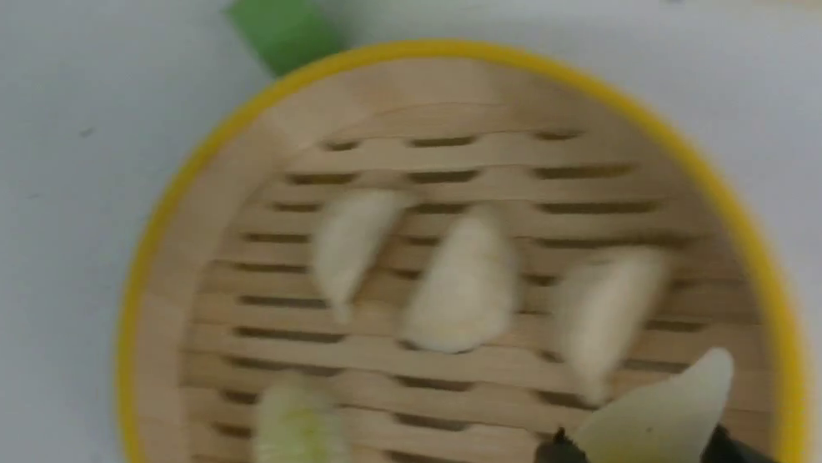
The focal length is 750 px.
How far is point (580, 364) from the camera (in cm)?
24.5
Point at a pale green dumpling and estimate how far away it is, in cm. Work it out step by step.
Pixel: (301, 436)
Edge pixels: (253, 451), (350, 451)
Apparent size = 350 - 253 = 97 px
True size ~ 3.7 cm
Distance from the camera = focal length * true size / apparent size = 750 * 3.7 / 97 = 28.6 cm
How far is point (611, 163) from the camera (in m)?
0.261
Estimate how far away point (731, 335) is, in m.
0.233
